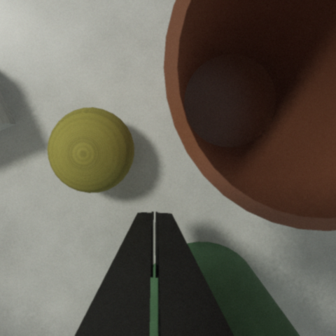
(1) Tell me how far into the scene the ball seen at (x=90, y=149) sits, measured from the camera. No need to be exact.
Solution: From the viewpoint of this photo, the ball seen at (x=90, y=149) is 13 centimetres away.
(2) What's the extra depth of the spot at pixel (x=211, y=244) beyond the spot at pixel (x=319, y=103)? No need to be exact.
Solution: Taking the spot at pixel (x=319, y=103) as the reference, the spot at pixel (x=211, y=244) is farther away by 4 centimetres.
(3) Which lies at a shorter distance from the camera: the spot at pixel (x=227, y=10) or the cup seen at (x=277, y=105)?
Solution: From the camera's viewpoint, the closer of the spot at pixel (x=227, y=10) and the cup seen at (x=277, y=105) is the spot at pixel (x=227, y=10).
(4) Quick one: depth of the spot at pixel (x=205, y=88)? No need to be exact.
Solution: The spot at pixel (x=205, y=88) appears at a camera distance of 16 centimetres.
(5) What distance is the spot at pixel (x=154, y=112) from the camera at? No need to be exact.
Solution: The depth of the spot at pixel (x=154, y=112) is 17 centimetres.
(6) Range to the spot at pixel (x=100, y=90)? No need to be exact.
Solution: In this image, the depth of the spot at pixel (x=100, y=90) is roughly 16 centimetres.
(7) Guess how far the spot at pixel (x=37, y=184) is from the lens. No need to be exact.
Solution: The spot at pixel (x=37, y=184) is at a depth of 17 centimetres.
